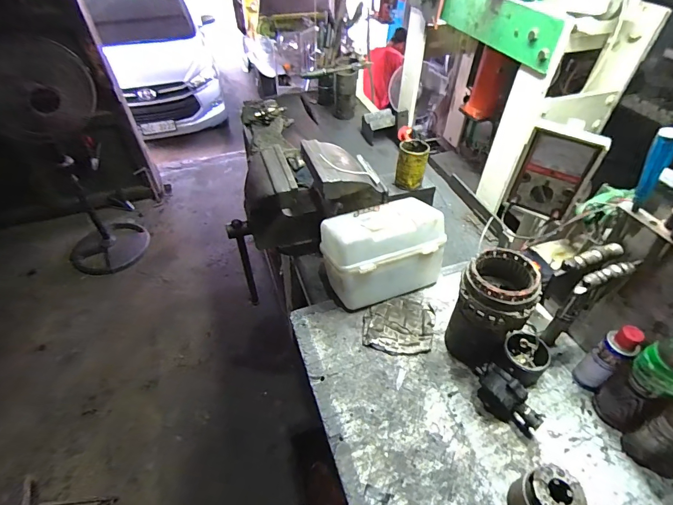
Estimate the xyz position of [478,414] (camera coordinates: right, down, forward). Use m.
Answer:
(0.274, 0.312, 0.704)

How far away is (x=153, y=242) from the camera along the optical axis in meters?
2.169

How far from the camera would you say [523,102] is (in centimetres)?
104.5

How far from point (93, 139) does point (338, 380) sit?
6.178 ft

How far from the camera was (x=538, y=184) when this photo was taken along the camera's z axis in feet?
2.343

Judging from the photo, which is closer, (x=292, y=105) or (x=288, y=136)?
(x=288, y=136)

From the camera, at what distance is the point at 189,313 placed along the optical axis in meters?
1.843

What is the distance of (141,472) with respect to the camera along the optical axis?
4.461 feet

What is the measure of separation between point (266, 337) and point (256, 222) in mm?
886

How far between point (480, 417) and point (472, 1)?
1.161 m

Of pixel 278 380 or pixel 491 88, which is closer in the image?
pixel 491 88

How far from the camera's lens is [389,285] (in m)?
0.866

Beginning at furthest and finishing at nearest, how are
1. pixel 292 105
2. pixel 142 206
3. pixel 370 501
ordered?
pixel 142 206 → pixel 292 105 → pixel 370 501

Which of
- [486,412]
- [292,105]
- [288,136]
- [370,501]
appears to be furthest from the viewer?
[292,105]

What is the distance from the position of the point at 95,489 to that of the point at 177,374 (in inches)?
17.90

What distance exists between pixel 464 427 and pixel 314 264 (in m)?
0.538

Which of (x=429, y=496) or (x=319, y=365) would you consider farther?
(x=319, y=365)

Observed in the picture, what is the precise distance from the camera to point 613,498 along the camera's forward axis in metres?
0.606

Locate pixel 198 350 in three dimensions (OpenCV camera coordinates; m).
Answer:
(-0.634, 0.453, 1.680)

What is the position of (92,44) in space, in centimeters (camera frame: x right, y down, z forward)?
(-117.8, -100.4, 175.9)

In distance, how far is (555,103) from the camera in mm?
1030

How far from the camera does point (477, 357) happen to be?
762mm

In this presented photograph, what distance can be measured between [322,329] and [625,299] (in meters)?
0.595
